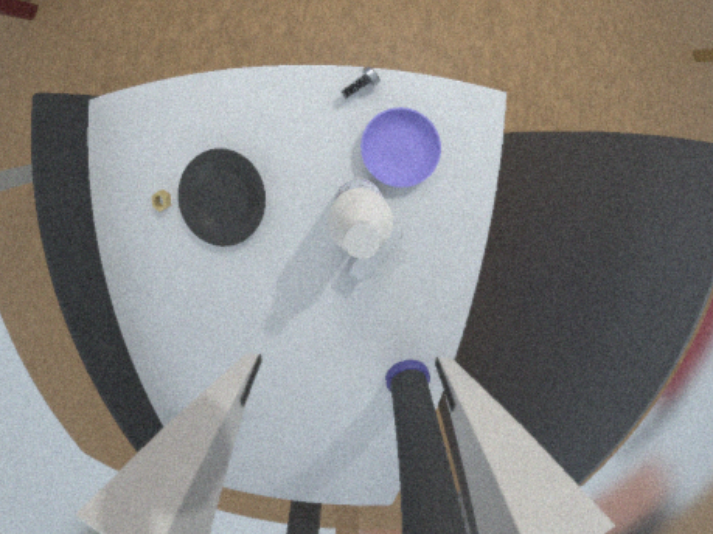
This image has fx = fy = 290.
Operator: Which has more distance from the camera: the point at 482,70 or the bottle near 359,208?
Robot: Comparing the bottle near 359,208 with the point at 482,70, the object at greater depth is the point at 482,70.
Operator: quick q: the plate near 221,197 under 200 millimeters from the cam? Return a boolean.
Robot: false
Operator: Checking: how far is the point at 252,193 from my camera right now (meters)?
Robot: The camera is separated from the point at 252,193 by 0.414 meters.
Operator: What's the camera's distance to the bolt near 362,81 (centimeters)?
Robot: Looking through the camera, the bolt near 362,81 is about 34.4 centimeters away.
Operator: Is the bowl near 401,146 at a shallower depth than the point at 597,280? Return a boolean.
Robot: true
